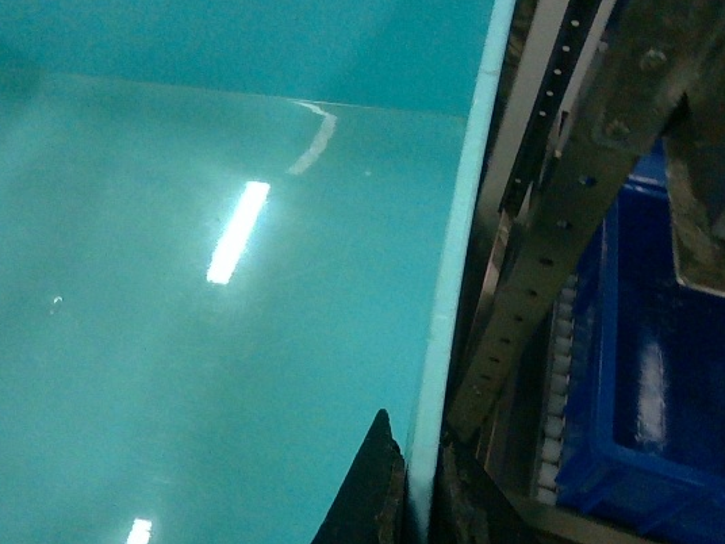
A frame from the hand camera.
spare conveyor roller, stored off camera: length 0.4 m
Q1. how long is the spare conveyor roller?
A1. The spare conveyor roller is 0.4 m long.

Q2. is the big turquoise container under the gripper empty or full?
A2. looks empty

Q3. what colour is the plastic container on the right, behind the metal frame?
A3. dark blue

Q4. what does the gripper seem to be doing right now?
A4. gripping the turquoise container's rim

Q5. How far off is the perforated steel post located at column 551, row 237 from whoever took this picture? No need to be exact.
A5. ~491mm

